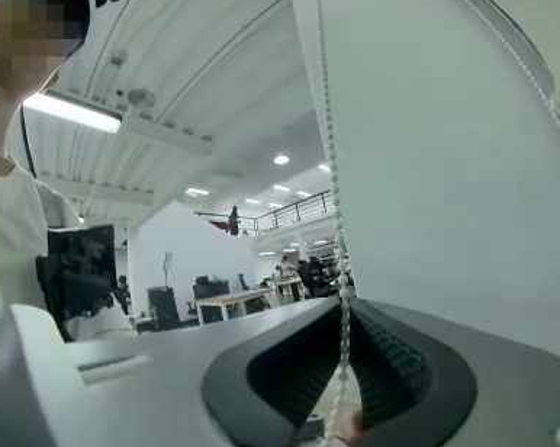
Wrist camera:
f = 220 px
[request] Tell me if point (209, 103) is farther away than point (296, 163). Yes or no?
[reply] No.
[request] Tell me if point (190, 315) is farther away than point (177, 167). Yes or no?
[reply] Yes.
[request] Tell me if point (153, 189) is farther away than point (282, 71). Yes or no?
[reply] Yes.
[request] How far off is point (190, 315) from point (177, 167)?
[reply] Approx. 3.19 m.
